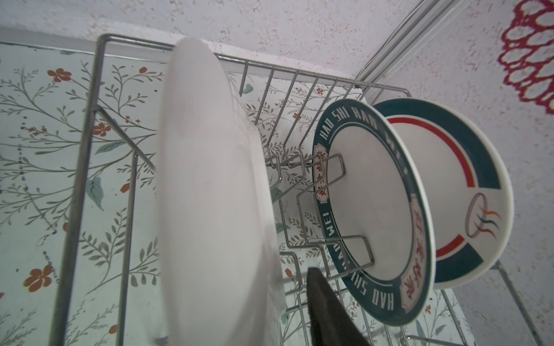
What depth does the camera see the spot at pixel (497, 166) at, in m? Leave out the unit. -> 0.134
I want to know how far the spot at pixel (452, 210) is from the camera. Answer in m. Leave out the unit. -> 0.168
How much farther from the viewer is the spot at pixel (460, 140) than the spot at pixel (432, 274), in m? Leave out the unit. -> 0.056
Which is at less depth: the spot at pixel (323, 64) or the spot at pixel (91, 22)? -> spot at pixel (91, 22)
